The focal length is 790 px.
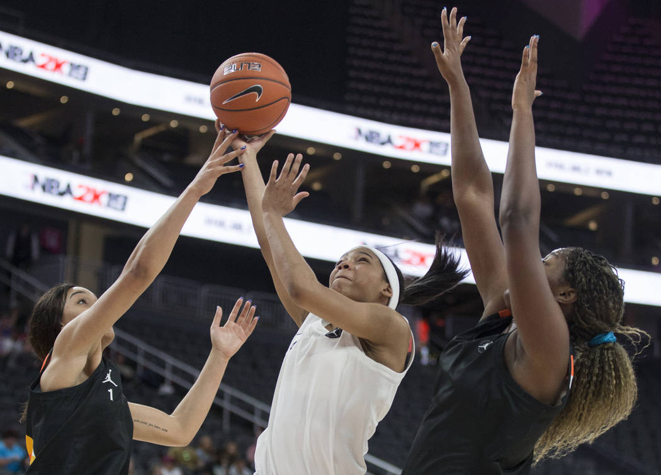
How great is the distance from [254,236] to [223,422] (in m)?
5.95

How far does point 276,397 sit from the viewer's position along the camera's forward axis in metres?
3.07

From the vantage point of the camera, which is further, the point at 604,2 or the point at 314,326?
the point at 604,2

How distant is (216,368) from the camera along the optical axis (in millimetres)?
3684

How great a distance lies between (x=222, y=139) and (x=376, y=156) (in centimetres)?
1680

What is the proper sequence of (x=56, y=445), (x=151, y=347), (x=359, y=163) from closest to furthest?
(x=56, y=445)
(x=151, y=347)
(x=359, y=163)

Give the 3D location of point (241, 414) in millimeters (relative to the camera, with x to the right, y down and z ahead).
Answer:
(-1452, 2883, 12844)

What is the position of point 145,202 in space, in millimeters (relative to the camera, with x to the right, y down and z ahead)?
(-4095, -779, 17406)

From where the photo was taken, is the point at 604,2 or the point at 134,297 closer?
the point at 134,297

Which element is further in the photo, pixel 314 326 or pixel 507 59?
pixel 507 59

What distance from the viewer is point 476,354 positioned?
2.48 metres

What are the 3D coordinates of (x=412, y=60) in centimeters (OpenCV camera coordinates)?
(244, -526, 2342)

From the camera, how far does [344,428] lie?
9.65ft

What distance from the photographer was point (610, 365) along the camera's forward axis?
7.88 ft

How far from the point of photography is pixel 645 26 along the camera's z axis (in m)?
24.5

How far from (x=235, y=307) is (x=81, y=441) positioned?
0.99m

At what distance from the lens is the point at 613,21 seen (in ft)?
78.7

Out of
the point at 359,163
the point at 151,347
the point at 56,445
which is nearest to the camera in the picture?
the point at 56,445

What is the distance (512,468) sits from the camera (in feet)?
7.93

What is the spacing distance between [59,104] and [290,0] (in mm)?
7819

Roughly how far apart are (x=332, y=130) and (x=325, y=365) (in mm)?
17122

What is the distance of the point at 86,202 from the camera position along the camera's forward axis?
1697 centimetres

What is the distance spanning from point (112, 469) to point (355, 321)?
1084 mm
